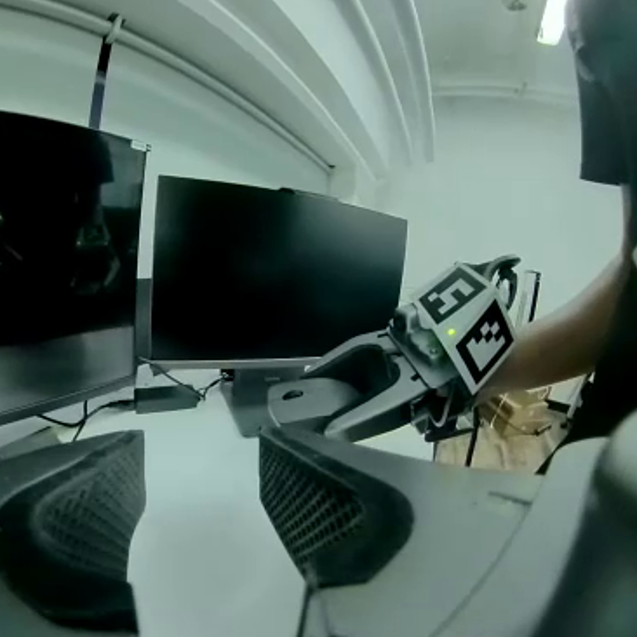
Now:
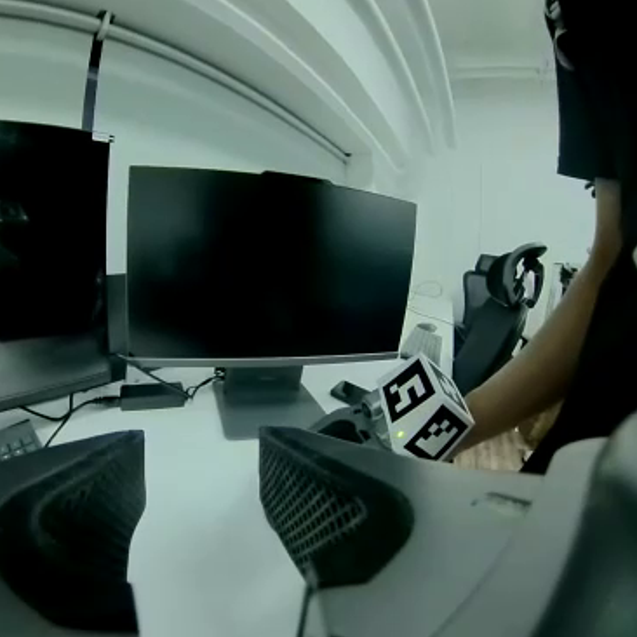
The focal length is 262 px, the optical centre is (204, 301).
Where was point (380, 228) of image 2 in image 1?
[374, 242]
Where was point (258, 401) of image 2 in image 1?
[263, 401]
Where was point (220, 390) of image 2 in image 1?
[228, 391]
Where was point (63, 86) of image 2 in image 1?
[70, 87]
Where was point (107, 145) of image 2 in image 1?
[144, 153]
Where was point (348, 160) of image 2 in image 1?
[332, 172]
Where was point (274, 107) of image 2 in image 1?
[267, 119]
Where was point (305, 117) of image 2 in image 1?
[295, 130]
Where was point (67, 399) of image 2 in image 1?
[81, 404]
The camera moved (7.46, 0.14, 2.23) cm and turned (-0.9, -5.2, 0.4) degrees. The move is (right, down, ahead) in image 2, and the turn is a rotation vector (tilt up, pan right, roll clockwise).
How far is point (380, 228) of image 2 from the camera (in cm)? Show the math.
Match in image 1: (374, 242)
Lens distortion: too large to triangulate
Depth by eye ≈ 42.0 cm
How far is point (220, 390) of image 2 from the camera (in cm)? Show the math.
Match in image 1: (228, 391)
Lens distortion: small
Without the rotation = (228, 391) rotated by (0.9, 5.2, -0.4) degrees = (253, 387)
Shift in x = 253 − 220 = 33 px
Pixels from centre = 253 − 204 = 49 px
Depth = (focal length × move right − pixels from centre × move ahead) / shift = (262 × 7.46 − 49 × 2.23) / 33 = (1954.52 − 109.27) / 33 = 1845.25 / 33 = 55.9 cm
